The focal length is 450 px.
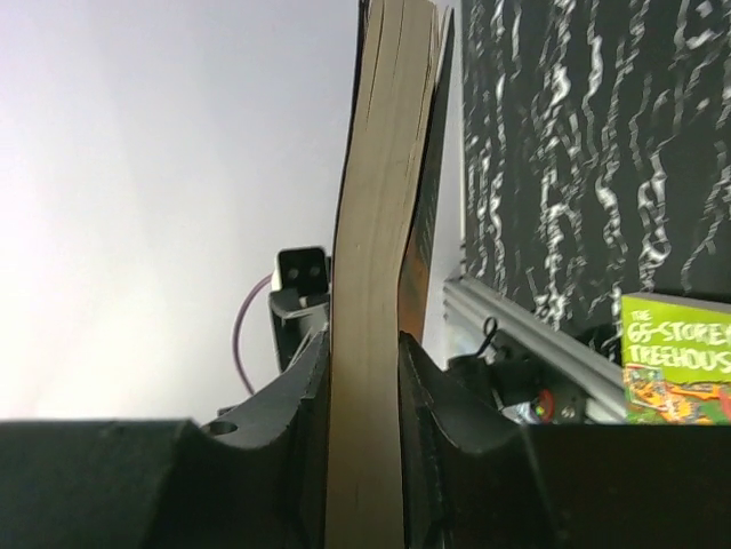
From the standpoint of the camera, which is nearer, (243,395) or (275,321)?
(275,321)

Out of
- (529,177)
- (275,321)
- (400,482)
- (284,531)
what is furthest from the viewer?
(529,177)

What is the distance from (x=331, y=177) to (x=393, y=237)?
2.196 ft

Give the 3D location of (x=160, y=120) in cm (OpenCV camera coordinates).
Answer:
(-32.0, -24.2, 67.8)

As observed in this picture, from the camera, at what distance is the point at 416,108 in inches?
5.30

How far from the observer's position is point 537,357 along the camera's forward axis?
1.979 ft

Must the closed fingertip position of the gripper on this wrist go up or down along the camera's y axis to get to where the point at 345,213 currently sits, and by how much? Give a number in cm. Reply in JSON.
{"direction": "up", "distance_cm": 3.8}

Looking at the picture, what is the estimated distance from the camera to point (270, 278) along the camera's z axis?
2.616ft

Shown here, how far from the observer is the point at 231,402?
84.9 centimetres

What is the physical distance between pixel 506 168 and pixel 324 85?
12.90 inches

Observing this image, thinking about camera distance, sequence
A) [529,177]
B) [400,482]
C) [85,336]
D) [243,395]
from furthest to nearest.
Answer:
[243,395] > [85,336] > [529,177] > [400,482]

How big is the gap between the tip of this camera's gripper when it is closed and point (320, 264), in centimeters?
23.8

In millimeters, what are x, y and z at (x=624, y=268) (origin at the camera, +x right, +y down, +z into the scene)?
(254, -11, 444)

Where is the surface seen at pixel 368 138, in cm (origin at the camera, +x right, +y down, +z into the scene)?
(0.0, -4.1, 13.2)

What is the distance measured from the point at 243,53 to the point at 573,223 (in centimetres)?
54.0

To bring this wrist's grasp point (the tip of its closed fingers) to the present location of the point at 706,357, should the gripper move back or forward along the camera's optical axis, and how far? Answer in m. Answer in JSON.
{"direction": "forward", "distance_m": 0.195}

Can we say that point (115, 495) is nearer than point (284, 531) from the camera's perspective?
Yes

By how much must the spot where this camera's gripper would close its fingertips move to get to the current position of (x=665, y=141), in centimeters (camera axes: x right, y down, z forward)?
(25.5, -13.7, 22.9)

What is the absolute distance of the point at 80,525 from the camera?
2.9cm

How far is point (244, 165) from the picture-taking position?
73.0 centimetres

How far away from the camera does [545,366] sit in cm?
58.9

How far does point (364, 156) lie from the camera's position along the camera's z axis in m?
0.13

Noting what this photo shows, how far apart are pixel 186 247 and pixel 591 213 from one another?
60.5cm

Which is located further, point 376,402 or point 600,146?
point 600,146

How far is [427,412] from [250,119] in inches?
28.33

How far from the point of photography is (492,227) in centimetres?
68.1

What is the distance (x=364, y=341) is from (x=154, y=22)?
712mm
